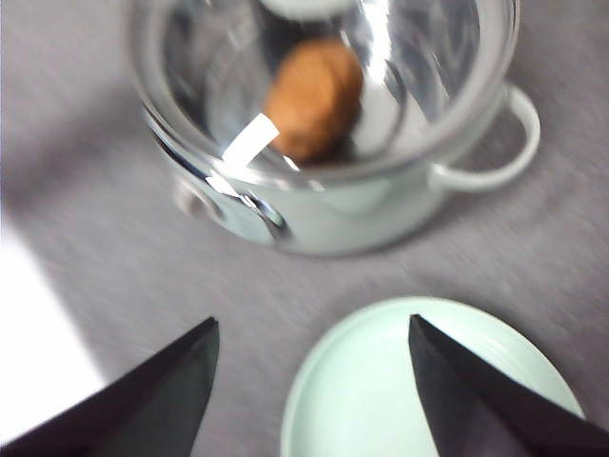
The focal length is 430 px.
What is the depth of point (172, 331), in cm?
34.7
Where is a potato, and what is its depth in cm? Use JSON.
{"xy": [314, 96], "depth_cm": 28.9}
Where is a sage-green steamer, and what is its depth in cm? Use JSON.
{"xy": [324, 191], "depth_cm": 23.9}
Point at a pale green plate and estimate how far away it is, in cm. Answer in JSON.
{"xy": [381, 388], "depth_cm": 31.5}
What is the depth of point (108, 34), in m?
0.456
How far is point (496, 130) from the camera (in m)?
0.384
